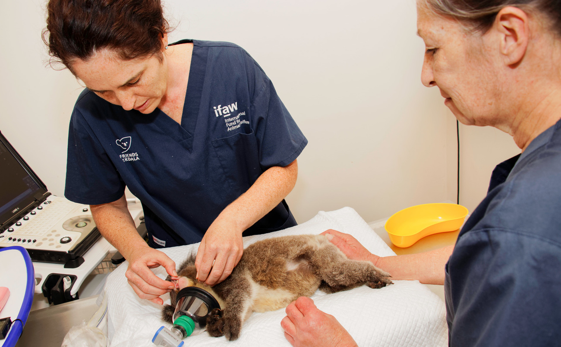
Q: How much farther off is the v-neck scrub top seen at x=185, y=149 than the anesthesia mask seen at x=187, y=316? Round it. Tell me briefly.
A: 12 cm, approximately.
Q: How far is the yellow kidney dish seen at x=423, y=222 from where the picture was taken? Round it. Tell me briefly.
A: Looks like 119 cm.
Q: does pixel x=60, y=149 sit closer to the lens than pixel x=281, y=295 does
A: No.
